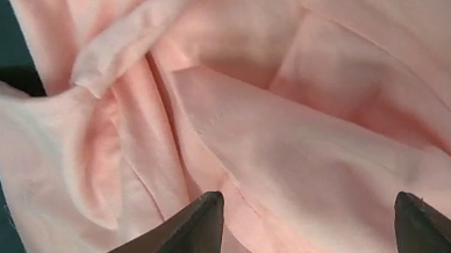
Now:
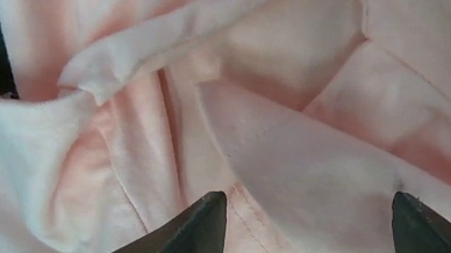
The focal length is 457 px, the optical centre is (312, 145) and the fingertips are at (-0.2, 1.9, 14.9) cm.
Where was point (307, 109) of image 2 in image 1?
[273, 86]
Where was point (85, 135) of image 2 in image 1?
[101, 125]
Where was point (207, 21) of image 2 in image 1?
[160, 14]
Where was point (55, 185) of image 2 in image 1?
[83, 169]
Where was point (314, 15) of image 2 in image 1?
out of view
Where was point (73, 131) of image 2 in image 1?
[80, 120]
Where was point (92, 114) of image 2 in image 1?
[96, 105]
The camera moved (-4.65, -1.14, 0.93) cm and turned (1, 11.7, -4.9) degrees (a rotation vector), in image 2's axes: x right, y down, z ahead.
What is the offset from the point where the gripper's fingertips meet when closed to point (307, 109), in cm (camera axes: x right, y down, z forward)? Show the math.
In image 1: (273, 86)
Lens distortion: small
Corrected for the turn = (273, 86) rotated by (-1, -11.7, 4.9) degrees = (181, 85)
Parallax in x = 181 - 307 = -126 px
Pixels from centre = 181 - 312 = -131 px
Depth = (focal length × move right - pixels from centre × move ahead) / parallax = (457 × (-4.65) - (-131) × 0.93) / (-126) = (-2125.05 - (-121.83)) / (-126) = -2003.22 / (-126) = 15.9 cm
Right of the camera = (x - centre x) × depth / focal length = (307 - 312) × 15.9 / 457 = -0.2 cm
Down from the camera = (y - centre y) × depth / focal length = (109 - 145) × 15.9 / 457 = -1.3 cm
From the fingertips = (right, down, depth) - fingertips = (-0.2, -1.3, 15.9) - (-0.2, 1.9, 14.9) = (0.0, -3.2, 1.0) cm
Between the fingers? no
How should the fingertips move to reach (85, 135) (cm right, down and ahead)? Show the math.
In image 1: (101, 125)
Lens distortion: small
Corrected for the turn = (101, 125) rotated by (-1, -11.7, 4.9) degrees = (-23, 106)
Parallax in x = -23 - 85 = -108 px
Pixels from centre = -23 - 312 = -335 px
Depth = (focal length × move right - pixels from centre × move ahead) / parallax = (457 × (-4.65) - (-335) × 0.93) / (-108) = (-2125.05 - (-311.55)) / (-108) = -1813.5 / (-108) = 16.8 cm
Right of the camera = (x - centre x) × depth / focal length = (85 - 312) × 16.8 / 457 = -8.3 cm
Down from the camera = (y - centre y) × depth / focal length = (135 - 145) × 16.8 / 457 = -0.4 cm
From the fingertips = (right, down, depth) - fingertips = (-8.3, -0.4, 16.8) - (-0.2, 1.9, 14.9) = (-8.1, -2.3, 1.9) cm
Between the fingers? no
